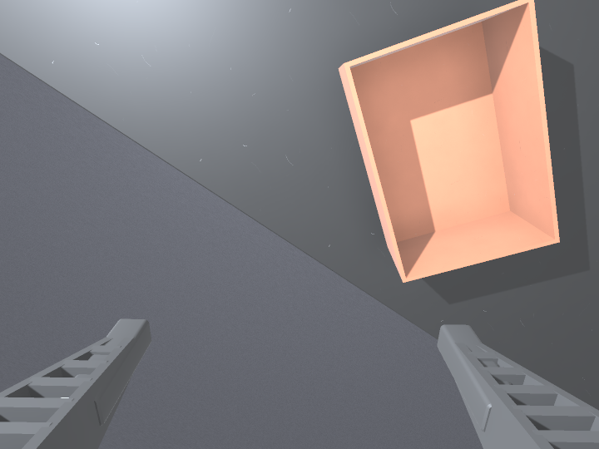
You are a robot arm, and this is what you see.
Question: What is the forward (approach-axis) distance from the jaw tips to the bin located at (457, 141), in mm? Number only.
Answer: 301

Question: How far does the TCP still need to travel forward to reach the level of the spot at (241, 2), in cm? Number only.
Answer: 31.6

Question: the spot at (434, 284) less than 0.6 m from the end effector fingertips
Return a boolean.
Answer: true

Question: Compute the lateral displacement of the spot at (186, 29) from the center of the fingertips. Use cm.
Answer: left: 11.2

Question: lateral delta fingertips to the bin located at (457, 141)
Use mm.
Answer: right: 170

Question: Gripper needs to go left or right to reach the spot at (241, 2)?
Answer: left

